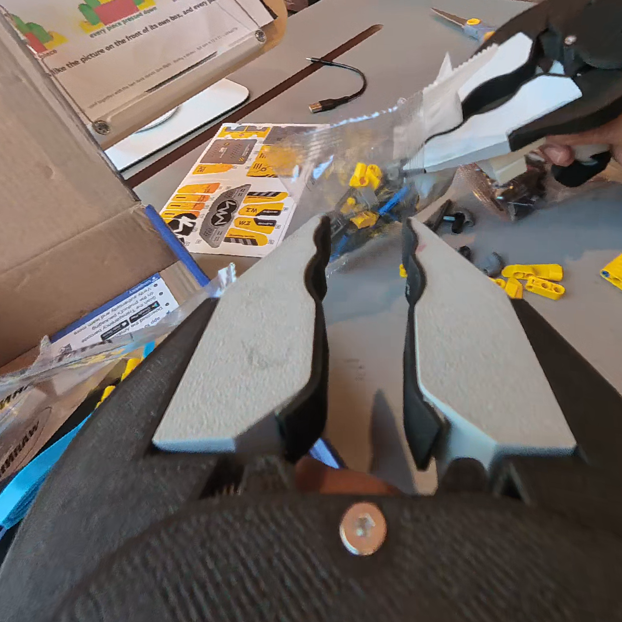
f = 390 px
The spot at (x=487, y=545) or the yellow-black sticker sheet at (x=231, y=195), farther from camera? Format: JSON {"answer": "yellow-black sticker sheet at (x=231, y=195)"}
how far is it the yellow-black sticker sheet at (x=231, y=195) to the spot at (x=425, y=284)
Report lengths in m. Format: JSON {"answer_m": 0.309}
The spot at (x=308, y=104) — depth? Report lengths in m. Format: JSON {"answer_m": 0.433}
Can you tell how far the spot at (x=425, y=284) is from the camera? Report lengths in m. Format: JSON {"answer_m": 0.095}
